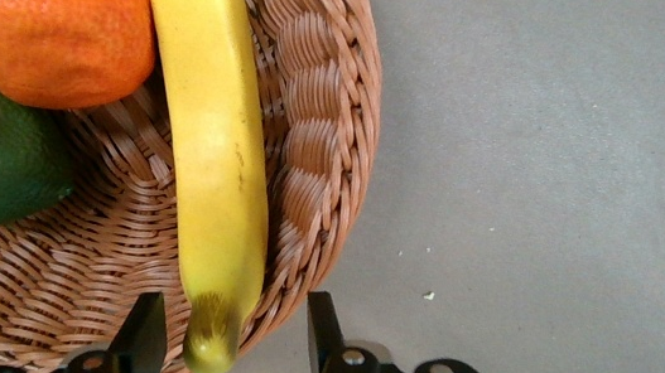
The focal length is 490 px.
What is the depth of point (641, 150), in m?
0.230
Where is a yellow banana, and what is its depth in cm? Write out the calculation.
Position in the image: (208, 93)
Opposite edges: (169, 110), (259, 100)
Size in pixels = √((259 - 169)² + (110 - 100)²) = 91 px
Actual size ≈ 3.6 cm
Distance from the camera = focal length × actual size / size in pixels = 490 × 3.6 / 91 = 19.4 cm
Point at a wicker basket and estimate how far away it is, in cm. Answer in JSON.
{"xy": [328, 93], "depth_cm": 17.9}
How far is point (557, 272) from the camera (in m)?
0.242
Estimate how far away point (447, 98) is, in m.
0.236
